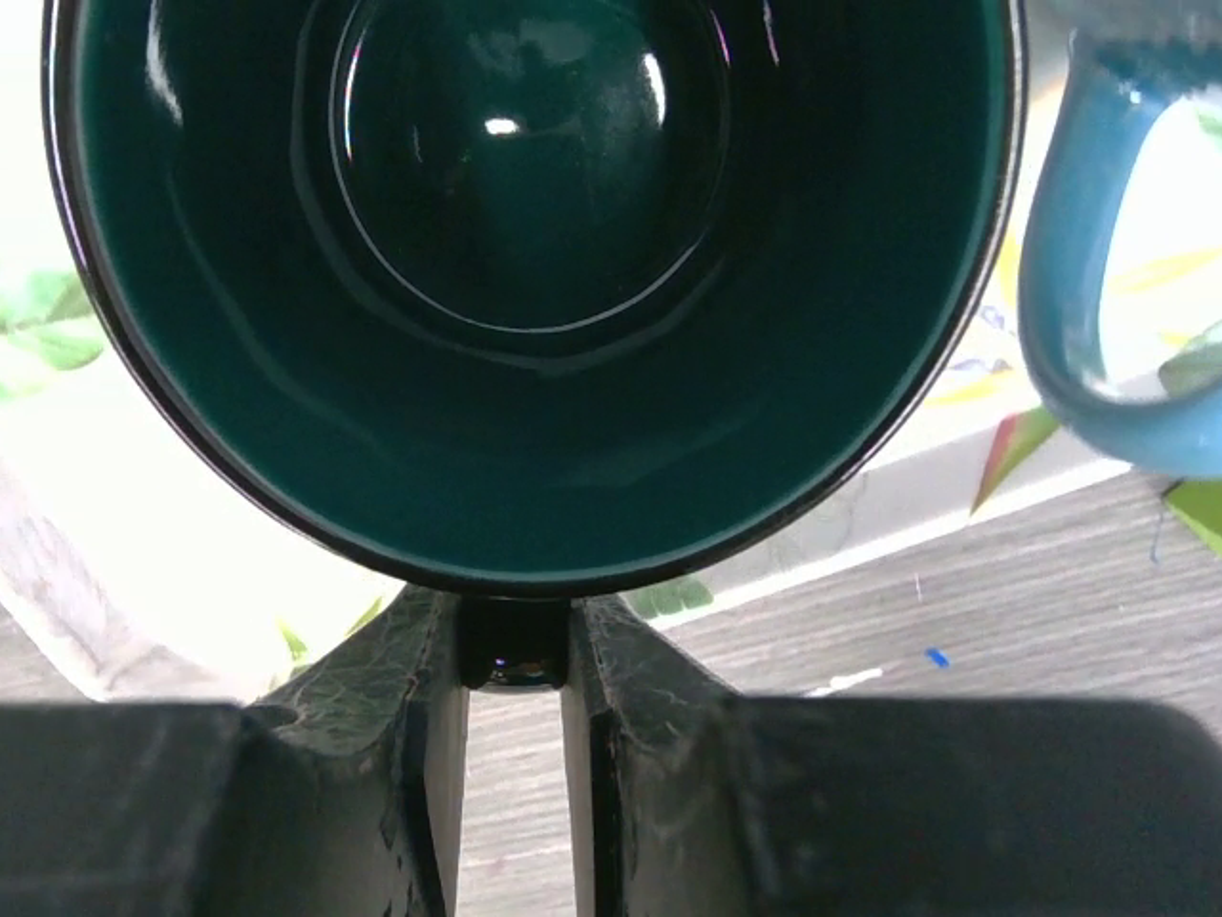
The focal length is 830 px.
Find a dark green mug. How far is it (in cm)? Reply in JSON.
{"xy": [533, 258], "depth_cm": 14.5}
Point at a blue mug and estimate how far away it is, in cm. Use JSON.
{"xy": [1163, 48], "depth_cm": 10.7}
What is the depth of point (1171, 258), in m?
0.161
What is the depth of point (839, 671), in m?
0.209
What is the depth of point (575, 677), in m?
0.087
